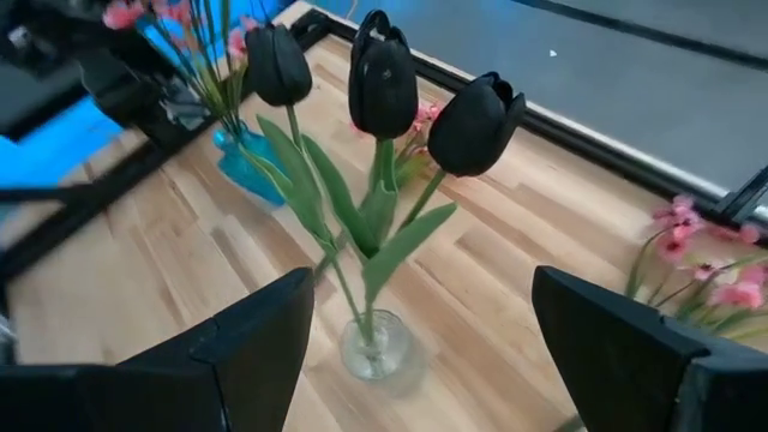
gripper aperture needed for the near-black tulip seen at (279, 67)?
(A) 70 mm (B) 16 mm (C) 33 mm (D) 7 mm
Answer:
(C)
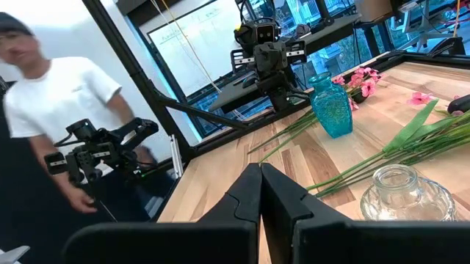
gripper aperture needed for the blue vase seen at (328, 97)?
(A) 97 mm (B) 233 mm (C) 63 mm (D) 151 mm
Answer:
(C)
